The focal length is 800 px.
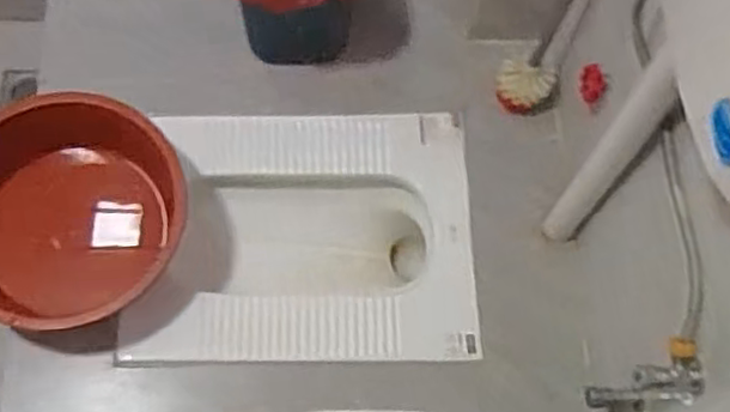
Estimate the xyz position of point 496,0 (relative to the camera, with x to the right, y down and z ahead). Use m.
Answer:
(0.229, -0.362, 1.473)

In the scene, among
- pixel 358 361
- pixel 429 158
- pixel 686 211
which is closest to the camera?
pixel 686 211

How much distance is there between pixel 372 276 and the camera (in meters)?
1.475

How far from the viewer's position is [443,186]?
1379mm

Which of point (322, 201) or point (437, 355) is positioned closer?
point (437, 355)

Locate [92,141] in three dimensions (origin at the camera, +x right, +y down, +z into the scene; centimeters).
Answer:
(-45.5, -10.6, 131.0)

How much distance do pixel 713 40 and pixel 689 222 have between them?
205mm

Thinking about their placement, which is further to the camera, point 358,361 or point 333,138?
point 333,138

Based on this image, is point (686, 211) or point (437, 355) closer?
point (686, 211)

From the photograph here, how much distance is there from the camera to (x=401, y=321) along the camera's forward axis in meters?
1.292

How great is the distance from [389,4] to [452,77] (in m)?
0.178

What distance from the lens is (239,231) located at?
4.803ft

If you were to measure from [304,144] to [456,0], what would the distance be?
1.261ft

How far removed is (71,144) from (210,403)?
1.611 feet

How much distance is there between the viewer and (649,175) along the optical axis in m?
1.288

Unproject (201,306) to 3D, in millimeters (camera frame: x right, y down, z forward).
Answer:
(-265, 162, 1268)

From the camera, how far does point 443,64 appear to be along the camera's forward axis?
1.510m

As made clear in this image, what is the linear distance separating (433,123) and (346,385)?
47.6cm

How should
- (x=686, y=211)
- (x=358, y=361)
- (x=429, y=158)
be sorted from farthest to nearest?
(x=429, y=158)
(x=358, y=361)
(x=686, y=211)

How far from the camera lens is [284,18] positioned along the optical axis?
1424 mm

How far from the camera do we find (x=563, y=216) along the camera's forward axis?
131.2 cm

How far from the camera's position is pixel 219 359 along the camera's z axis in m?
1.249

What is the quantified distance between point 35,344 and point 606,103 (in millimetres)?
957
